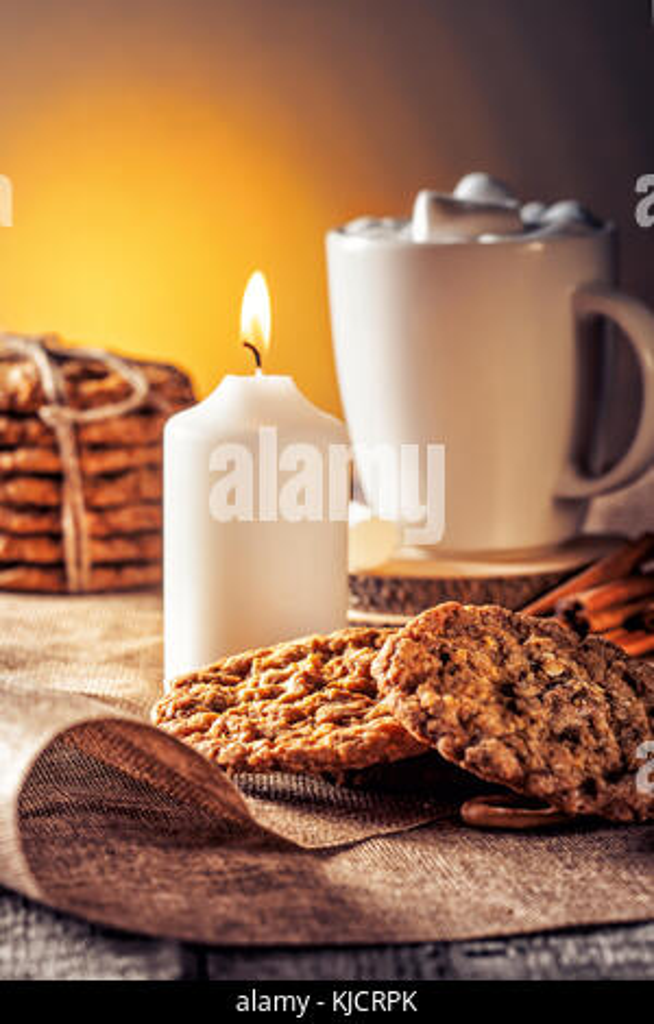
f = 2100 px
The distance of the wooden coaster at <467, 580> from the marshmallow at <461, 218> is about 4.5 in.
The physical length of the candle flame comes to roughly 0.9 in.
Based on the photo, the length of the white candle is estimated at 4.0 in.
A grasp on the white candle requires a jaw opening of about 1.9 in.
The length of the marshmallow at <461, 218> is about 1.4 in.
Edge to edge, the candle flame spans 0.3 in.
